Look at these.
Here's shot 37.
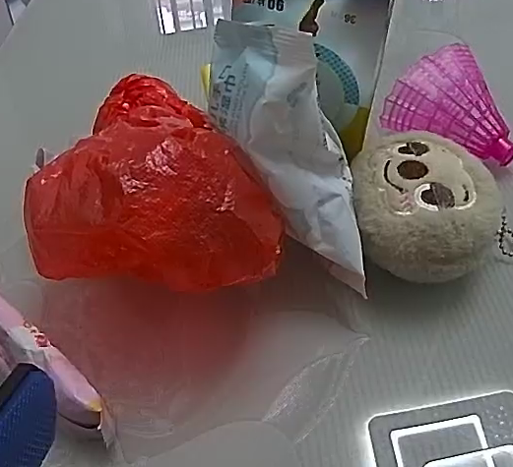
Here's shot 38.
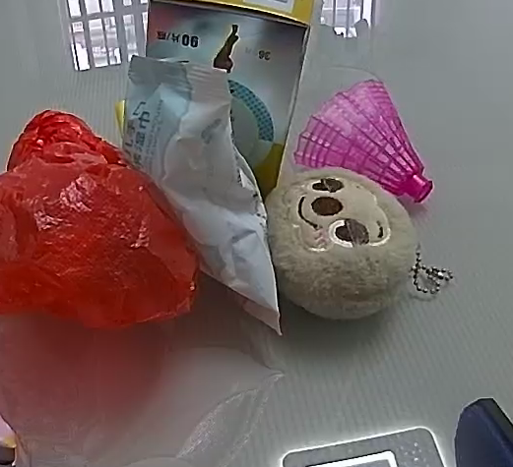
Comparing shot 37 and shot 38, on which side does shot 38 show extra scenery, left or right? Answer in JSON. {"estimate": "right"}
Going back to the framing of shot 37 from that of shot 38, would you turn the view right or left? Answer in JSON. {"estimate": "left"}
